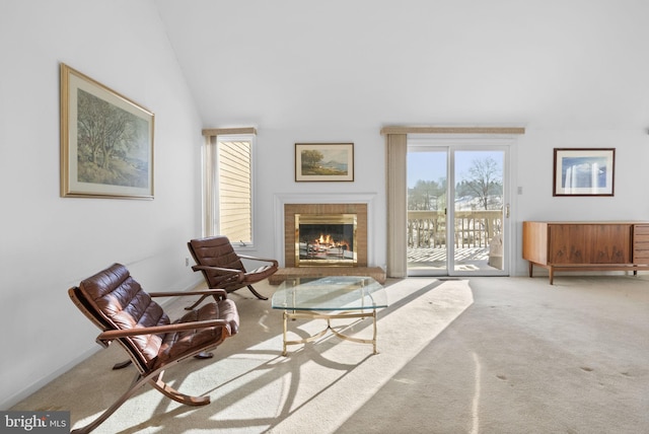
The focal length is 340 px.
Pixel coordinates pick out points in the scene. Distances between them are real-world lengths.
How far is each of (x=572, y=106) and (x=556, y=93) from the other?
1.35ft

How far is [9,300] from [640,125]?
24.3ft

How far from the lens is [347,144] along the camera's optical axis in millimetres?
5027

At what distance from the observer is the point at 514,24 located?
153 inches

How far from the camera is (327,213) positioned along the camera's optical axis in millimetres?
5059

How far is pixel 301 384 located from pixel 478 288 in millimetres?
3175

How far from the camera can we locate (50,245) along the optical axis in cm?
226

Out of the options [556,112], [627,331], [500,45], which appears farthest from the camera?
[556,112]

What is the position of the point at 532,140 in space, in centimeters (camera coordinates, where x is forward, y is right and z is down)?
(511, 309, -114)

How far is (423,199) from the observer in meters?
5.16

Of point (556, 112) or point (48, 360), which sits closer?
point (48, 360)

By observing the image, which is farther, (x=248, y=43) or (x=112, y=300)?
(x=248, y=43)

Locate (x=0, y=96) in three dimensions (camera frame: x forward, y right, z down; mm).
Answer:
(1904, -1794, -665)

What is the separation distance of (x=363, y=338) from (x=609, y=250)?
3890 millimetres

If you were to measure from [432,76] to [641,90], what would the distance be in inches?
117

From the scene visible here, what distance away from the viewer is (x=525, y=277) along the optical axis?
5078 mm

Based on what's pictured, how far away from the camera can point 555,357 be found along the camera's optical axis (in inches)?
97.6

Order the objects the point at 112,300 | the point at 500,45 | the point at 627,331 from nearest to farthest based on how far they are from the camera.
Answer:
1. the point at 112,300
2. the point at 627,331
3. the point at 500,45

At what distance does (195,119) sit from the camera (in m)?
4.79

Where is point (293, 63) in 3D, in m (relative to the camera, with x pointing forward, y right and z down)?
(4.32, -0.39, -1.93)

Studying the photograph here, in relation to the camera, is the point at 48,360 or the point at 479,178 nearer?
the point at 48,360

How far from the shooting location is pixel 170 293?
99.2 inches

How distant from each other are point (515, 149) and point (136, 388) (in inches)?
212
